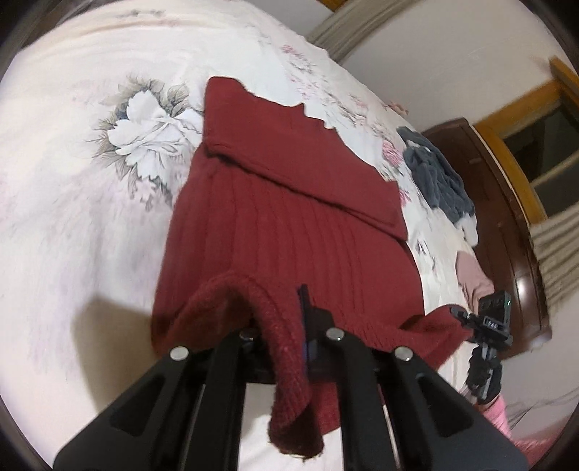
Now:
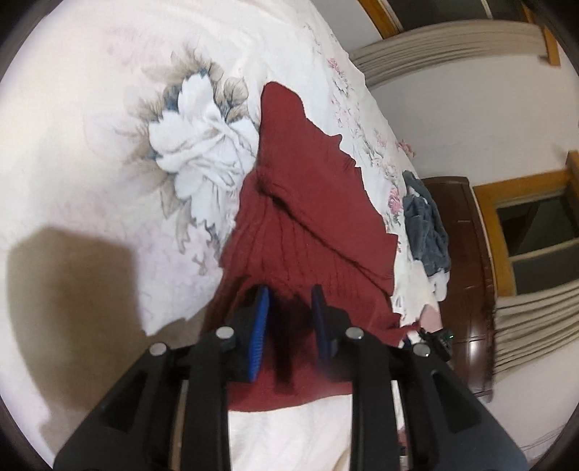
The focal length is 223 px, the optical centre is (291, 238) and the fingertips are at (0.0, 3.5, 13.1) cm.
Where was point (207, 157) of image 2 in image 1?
[155, 140]
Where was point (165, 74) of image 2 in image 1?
[115, 99]
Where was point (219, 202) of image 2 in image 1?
[162, 163]
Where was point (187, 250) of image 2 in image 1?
[135, 196]
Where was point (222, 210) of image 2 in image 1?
[167, 168]
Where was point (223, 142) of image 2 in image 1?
[167, 128]
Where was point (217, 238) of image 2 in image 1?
[165, 187]
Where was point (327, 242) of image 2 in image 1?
[299, 190]
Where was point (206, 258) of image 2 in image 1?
[152, 198]
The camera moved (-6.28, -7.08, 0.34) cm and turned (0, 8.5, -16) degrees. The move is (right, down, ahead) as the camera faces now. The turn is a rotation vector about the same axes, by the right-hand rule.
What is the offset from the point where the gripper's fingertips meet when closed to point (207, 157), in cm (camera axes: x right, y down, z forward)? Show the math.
In image 1: (155, 140)
Lens distortion: too large to triangulate
Estimated depth: about 14.5 cm
Right of the camera: about -6.0 cm
Down from the camera: about -5.8 cm
From the fingertips = (right, down, depth) - fingertips = (-6.0, -5.8, 14.5) - (0.0, 3.5, 13.1) = (-6.0, -9.3, 1.4) cm
Between the fingers? no
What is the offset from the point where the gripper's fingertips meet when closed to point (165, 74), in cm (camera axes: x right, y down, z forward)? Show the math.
In image 1: (115, 99)
Lens distortion: too large to triangulate
Estimated depth: about 11.5 cm
Right of the camera: about -9.7 cm
Down from the camera: about -12.6 cm
From the fingertips = (right, down, depth) - fingertips = (-9.7, -12.6, 11.5) - (0.0, 3.5, 13.1) = (-9.7, -16.1, -1.6) cm
Between the fingers? no
